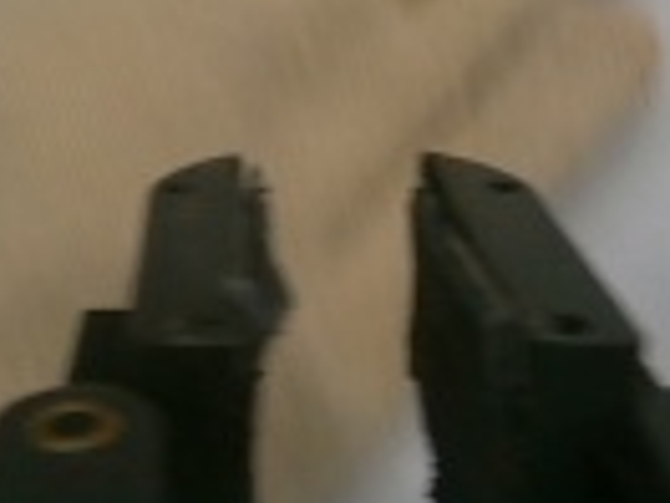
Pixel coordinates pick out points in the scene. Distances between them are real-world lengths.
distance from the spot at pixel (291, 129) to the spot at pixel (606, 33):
5.6 centimetres.
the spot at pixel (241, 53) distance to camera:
16.6 centimetres.
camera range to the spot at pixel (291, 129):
16.3 centimetres.
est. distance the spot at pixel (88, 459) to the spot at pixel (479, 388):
2.9 centimetres.
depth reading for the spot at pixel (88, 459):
6.8 centimetres.
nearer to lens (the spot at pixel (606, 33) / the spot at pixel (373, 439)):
The spot at pixel (373, 439).
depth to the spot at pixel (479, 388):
8.2 centimetres.
